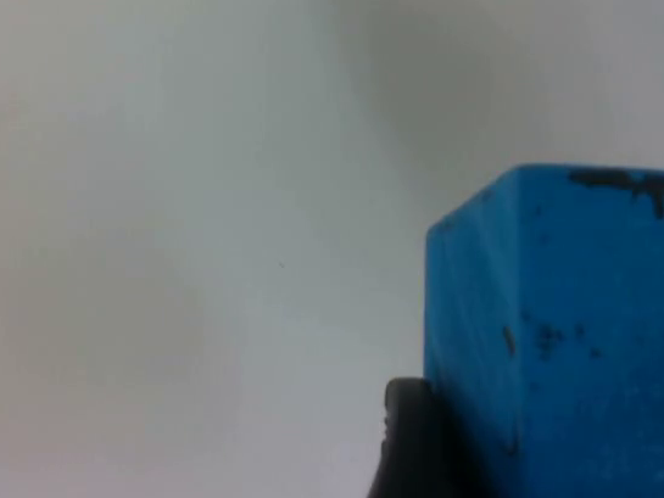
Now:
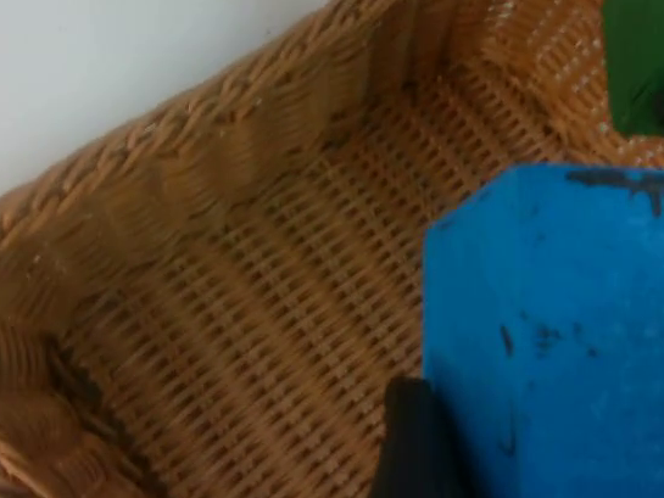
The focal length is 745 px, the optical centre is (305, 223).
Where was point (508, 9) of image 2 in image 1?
out of view
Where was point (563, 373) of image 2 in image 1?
moved
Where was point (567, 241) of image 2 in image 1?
moved
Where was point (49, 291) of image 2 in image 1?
out of view
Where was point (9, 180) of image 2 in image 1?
out of view
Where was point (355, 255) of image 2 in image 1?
out of view
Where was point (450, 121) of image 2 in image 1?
out of view
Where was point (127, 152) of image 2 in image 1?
out of view
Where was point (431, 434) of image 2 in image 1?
on the gripper
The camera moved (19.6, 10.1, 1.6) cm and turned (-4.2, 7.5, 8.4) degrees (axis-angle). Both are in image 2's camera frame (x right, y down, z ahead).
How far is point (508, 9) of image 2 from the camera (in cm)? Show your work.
Match in image 1: out of view, so can't triangulate
Depth by eye ~ 32.1 cm
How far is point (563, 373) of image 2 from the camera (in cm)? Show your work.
Match in image 1: it moved, so can't triangulate
Depth by eye ~ 8.5 cm
